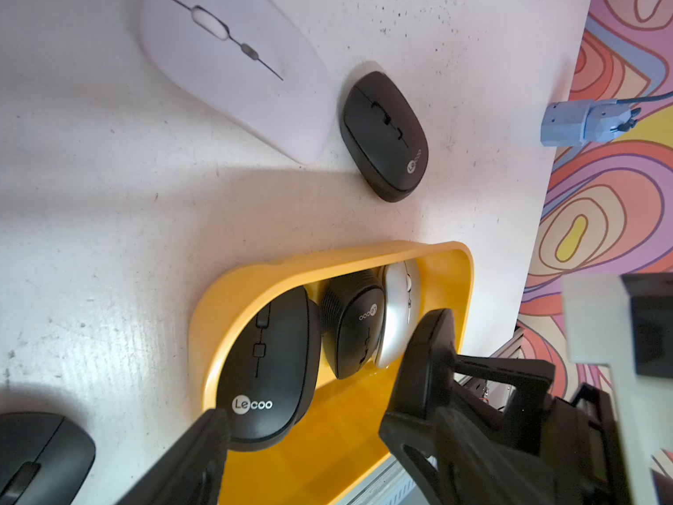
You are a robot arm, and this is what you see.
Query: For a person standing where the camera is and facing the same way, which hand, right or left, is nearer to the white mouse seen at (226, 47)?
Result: left
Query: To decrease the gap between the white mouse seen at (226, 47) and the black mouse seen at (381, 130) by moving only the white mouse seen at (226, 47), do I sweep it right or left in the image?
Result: right
